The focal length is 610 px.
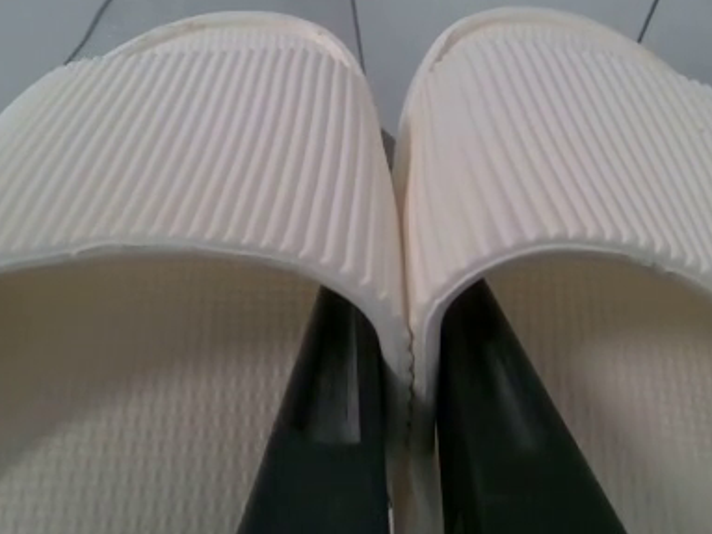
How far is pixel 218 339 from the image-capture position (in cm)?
14.6

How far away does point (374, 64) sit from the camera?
0.64 meters

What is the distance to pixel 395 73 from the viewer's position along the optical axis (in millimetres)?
627

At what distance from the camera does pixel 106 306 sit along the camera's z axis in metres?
0.14
